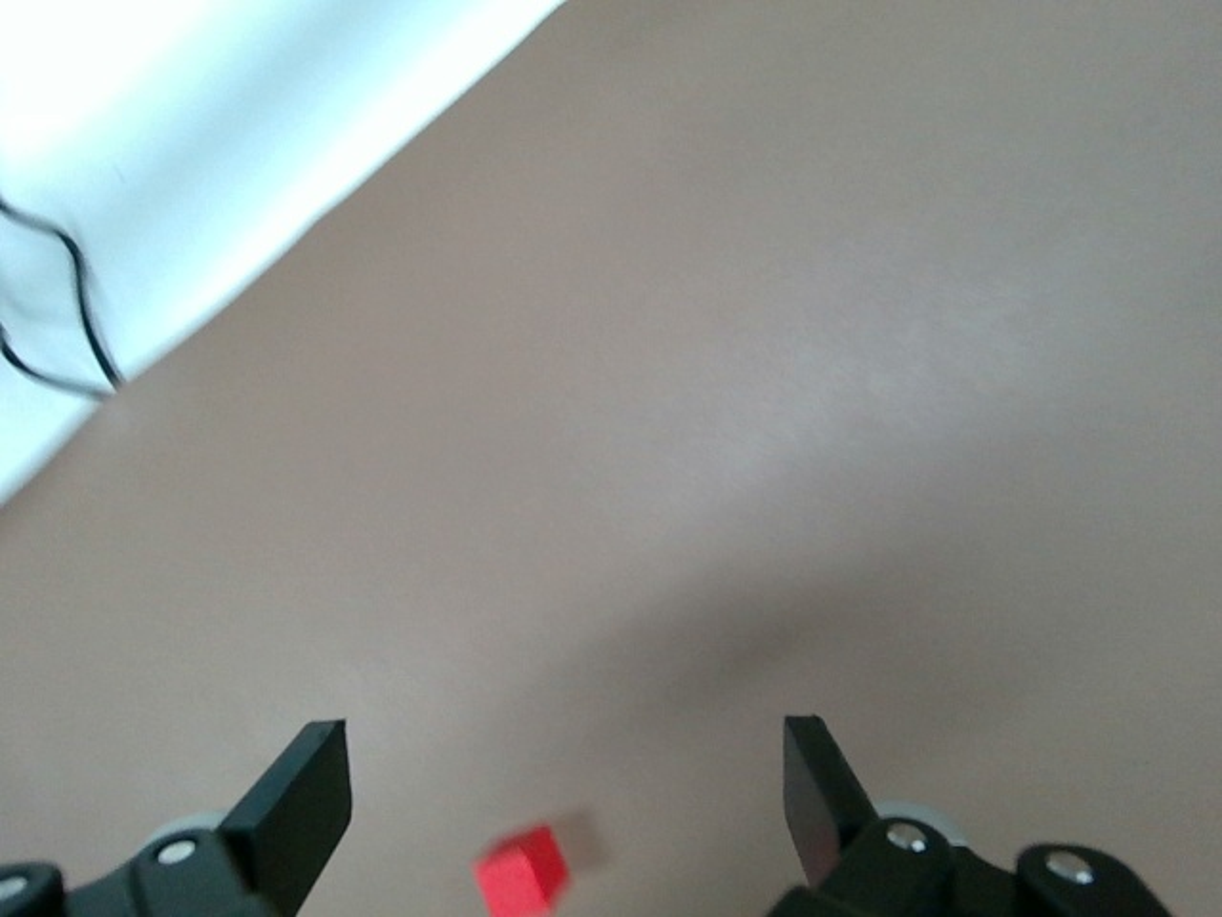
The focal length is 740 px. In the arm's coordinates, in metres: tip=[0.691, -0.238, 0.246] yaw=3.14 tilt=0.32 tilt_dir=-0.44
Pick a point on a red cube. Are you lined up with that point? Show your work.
Red cube: at (524, 870)
Where the gripper would land: (725, 579)
Gap right in the picture ≈ -0.110 m
Gap up in the picture ≈ -0.160 m
Picture right, in the arm's axes = (cos(yaw), sin(yaw)) = (cos(3.14), sin(3.14)) = (-1.000, 0.002)
Picture up, in the arm's axes = (-sin(yaw), cos(yaw)) = (-0.002, -1.000)
Move = gap right * picture right + gap up * picture up = -0.110 * (-1.000, 0.002) + (-0.160) * (-0.002, -1.000) = (0.110, 0.160) m
Goal = tip + move = (0.691, -0.238) + (0.110, 0.160) = (0.801, -0.078) m
Distance to move = sqrt(0.110^2 + 0.160^2) = 0.194 m
Lined up (within 0.02 m)? 0.194 >= 0.02, so no
